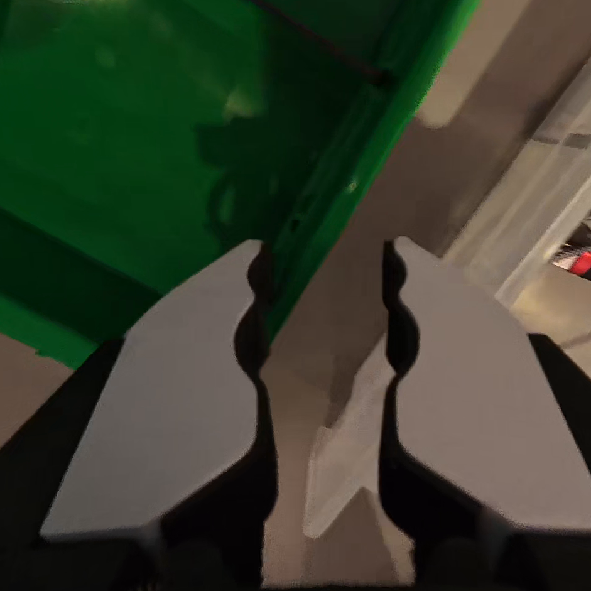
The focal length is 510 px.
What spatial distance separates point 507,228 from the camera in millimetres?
150

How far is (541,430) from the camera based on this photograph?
74mm

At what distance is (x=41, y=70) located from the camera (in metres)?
0.208

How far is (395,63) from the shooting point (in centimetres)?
12.3

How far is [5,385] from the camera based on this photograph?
0.275 meters

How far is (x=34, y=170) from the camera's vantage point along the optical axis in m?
0.224

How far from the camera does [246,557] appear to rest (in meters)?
0.287

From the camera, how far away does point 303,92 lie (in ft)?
0.646

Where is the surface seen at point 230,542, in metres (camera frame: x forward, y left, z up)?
(0.078, 0.009, -0.036)

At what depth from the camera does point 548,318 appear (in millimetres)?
222
